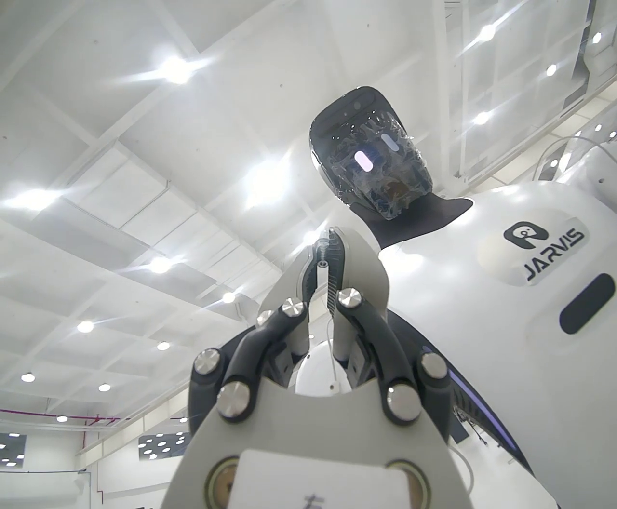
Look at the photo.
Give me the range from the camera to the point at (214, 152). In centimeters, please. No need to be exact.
365 centimeters
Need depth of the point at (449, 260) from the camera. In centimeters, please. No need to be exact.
26 centimeters
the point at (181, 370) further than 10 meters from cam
No
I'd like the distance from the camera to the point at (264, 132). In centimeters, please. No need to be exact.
359 centimeters
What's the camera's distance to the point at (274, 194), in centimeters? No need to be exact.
418 centimeters
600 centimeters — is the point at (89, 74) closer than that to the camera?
Yes
